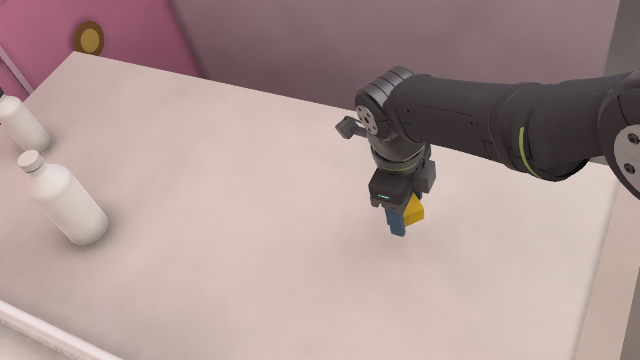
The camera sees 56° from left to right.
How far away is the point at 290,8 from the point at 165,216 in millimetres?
900

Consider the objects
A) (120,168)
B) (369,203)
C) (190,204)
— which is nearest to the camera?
(369,203)

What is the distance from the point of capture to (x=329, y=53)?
5.976 feet

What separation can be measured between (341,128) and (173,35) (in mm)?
1374

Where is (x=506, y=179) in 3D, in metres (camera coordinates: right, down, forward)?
(0.301, -0.001, 0.978)

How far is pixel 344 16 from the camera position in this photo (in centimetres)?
167.7

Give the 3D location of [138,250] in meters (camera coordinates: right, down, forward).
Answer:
(-0.310, 0.120, 1.033)

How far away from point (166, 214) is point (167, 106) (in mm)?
284

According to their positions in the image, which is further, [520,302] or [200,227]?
[200,227]

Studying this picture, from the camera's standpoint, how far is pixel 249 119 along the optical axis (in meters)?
1.181

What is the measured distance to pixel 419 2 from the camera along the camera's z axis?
1.524m

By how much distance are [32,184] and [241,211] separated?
0.333 meters

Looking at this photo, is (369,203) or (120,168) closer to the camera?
(369,203)

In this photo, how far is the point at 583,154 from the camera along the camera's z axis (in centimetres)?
43.1

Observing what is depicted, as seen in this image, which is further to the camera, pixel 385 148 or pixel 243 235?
pixel 243 235

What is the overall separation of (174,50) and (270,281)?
4.363 ft

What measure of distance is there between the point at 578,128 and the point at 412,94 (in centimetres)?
23.2

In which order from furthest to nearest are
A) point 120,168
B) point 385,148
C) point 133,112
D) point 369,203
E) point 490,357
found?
point 133,112
point 120,168
point 369,203
point 490,357
point 385,148

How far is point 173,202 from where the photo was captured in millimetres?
1085

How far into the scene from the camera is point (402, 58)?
1.701 metres

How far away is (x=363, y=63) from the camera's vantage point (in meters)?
1.789

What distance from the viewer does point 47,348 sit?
92.4cm

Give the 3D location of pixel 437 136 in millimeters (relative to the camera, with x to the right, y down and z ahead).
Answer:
(118, -44, 610)
